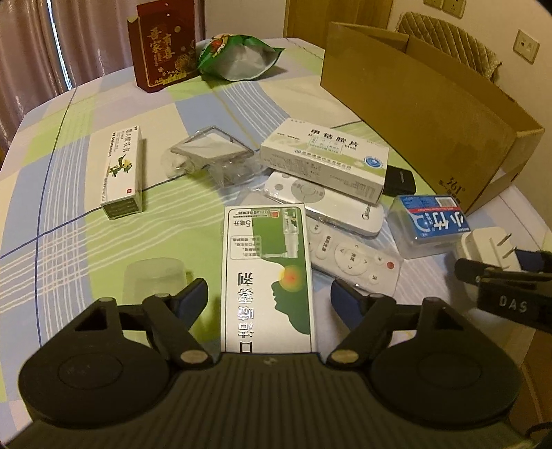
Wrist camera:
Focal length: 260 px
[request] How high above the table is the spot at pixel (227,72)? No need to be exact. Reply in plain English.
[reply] Its height is 2 cm.
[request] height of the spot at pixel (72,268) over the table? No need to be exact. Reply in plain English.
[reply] Its height is 0 cm.
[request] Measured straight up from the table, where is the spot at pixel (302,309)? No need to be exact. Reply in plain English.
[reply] Its height is 4 cm.
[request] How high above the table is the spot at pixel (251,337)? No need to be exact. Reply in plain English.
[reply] Its height is 4 cm.
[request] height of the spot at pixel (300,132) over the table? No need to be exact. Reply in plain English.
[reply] It's 4 cm up.
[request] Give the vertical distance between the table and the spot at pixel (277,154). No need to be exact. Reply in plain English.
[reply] It's 3 cm up.
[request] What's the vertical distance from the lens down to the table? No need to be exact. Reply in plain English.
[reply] The camera is at 18 cm.
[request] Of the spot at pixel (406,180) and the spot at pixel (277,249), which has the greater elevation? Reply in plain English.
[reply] It's the spot at pixel (277,249).
